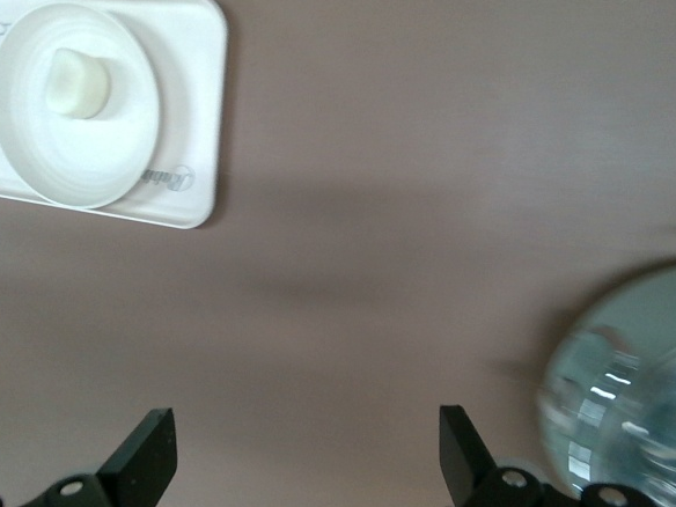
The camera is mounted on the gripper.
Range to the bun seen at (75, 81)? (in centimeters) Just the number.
41.5
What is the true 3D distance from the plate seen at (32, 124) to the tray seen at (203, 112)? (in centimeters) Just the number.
20.3
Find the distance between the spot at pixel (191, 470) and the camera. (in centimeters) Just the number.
51.4
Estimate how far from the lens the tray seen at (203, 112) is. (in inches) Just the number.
16.9
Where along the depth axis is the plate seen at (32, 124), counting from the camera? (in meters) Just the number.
0.475
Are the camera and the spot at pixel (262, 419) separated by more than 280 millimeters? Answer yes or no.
yes
